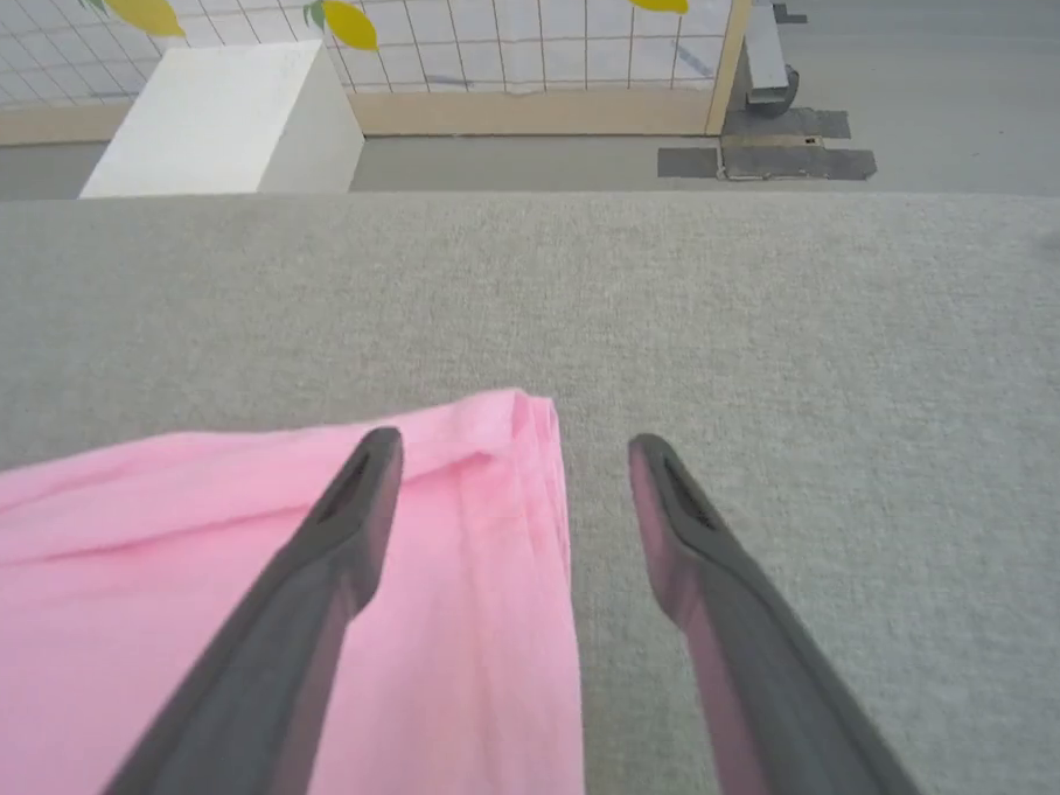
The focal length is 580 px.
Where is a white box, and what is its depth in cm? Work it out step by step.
Pixel: (224, 123)
Edge pixels: (123, 120), (353, 116)
Size in the image = √((353 − 123)² + (120 − 116)²) = 230 px
Real size ≈ 26.5 cm
Distance from the camera = focal length × real size / size in the image = 580 × 26.5 / 230 = 66.8 cm
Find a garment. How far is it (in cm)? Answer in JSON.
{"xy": [39, 594], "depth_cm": 17.0}
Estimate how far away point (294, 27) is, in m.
0.658
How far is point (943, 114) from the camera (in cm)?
68.0
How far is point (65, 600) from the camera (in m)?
0.169
